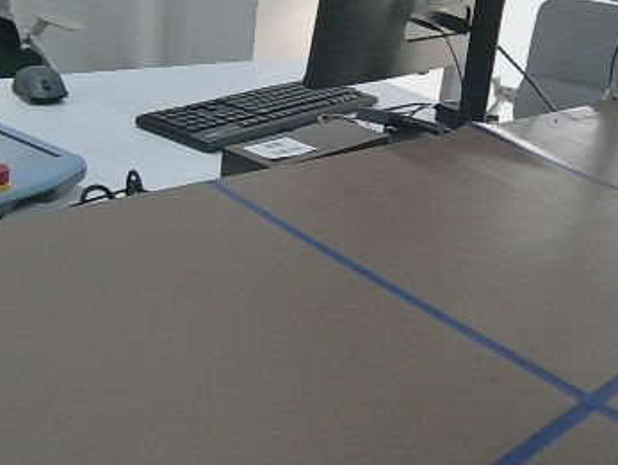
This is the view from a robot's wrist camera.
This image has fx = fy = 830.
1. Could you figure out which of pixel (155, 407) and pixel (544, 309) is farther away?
pixel (544, 309)
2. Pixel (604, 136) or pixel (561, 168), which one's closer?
pixel (561, 168)
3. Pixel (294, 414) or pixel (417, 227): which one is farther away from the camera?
pixel (417, 227)
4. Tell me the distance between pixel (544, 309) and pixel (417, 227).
6.0 inches
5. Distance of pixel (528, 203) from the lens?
31.8 inches
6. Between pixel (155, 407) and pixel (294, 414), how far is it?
3.0 inches
